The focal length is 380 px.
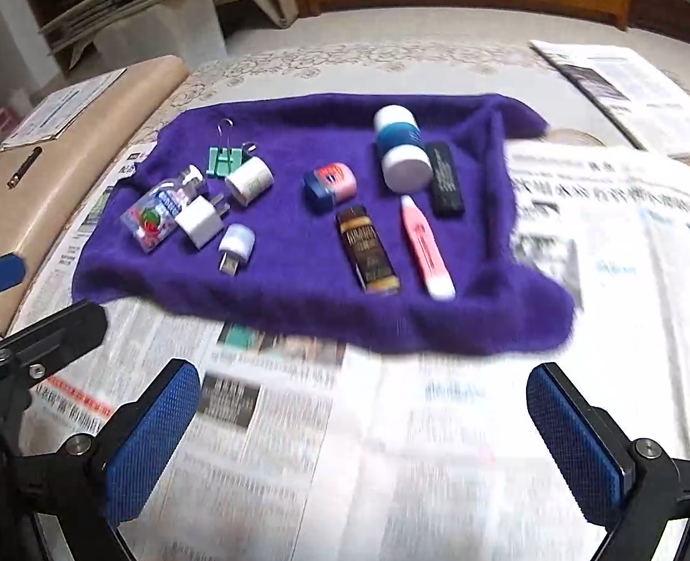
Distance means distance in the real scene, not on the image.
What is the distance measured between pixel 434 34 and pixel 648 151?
4.845ft

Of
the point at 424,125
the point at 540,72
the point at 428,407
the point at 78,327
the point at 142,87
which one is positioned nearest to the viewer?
the point at 78,327

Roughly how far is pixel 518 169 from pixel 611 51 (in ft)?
1.211

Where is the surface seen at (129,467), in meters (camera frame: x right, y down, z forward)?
(-0.048, 0.042, 0.069)

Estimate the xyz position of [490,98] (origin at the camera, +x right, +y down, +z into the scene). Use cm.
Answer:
(12.2, -15.2, 28.2)

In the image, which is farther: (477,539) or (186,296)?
(186,296)

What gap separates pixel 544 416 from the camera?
3.64 inches

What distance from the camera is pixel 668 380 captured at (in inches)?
6.75

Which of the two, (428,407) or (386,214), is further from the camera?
(386,214)

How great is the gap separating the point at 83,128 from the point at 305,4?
1.842 m

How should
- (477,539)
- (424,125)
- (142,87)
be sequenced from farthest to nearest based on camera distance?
(142,87)
(424,125)
(477,539)

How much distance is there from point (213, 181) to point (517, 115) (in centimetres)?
28.5

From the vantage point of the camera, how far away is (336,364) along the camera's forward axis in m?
0.228

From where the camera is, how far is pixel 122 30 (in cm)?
111.6

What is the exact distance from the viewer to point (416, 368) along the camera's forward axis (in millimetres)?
217

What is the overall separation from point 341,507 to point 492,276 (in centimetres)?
15.1

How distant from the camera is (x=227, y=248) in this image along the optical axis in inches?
10.31

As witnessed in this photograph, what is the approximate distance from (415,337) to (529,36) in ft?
5.647

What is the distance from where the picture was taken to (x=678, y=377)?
0.169 m

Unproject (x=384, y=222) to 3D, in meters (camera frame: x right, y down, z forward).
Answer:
(0.029, -0.042, 0.276)

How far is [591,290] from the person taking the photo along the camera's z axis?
8.62 inches

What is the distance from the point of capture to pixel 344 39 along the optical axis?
4.875 feet
